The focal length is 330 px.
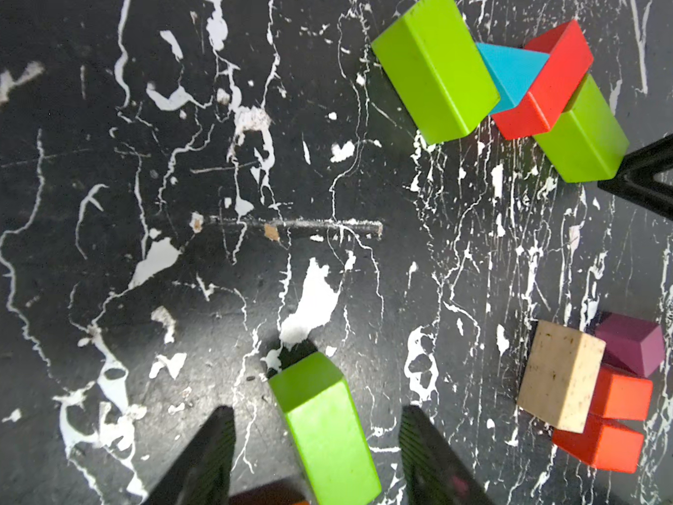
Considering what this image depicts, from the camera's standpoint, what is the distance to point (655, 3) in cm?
27.4

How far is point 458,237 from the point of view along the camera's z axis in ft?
0.663

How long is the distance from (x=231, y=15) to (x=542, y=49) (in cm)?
17.0

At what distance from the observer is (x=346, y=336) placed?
0.175 m

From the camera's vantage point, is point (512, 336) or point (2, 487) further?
point (512, 336)

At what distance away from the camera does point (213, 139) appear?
0.136 meters

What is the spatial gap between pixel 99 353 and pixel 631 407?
33.1 cm

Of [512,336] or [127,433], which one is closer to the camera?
[127,433]

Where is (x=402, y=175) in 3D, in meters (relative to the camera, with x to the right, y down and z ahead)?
(0.036, -0.039, 0.180)

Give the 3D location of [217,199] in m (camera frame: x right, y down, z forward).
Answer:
(-0.052, -0.022, 0.139)

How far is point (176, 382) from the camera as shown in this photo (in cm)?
13.9

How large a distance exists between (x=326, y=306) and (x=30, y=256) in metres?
0.121

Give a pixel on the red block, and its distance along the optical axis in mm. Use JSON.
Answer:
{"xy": [542, 81], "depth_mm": 179}

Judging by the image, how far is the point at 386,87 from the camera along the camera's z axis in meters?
0.171

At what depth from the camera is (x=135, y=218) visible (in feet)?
0.414

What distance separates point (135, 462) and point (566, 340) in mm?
251

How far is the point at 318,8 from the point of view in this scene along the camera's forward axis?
0.151 meters

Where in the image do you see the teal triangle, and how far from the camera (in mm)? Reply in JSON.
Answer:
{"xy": [510, 74], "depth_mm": 168}
